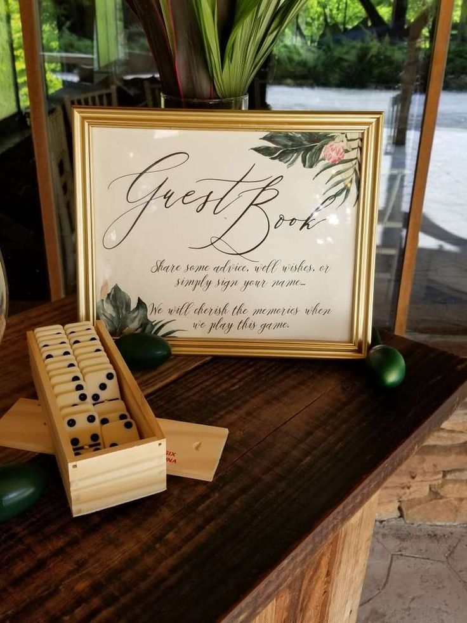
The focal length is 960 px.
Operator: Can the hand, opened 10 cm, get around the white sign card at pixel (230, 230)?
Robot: no
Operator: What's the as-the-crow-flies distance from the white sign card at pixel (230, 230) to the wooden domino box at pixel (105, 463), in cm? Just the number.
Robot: 26.9
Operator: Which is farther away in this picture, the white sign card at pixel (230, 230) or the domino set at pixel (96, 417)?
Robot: white sign card
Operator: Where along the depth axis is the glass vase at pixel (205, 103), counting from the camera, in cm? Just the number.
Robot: 89.6
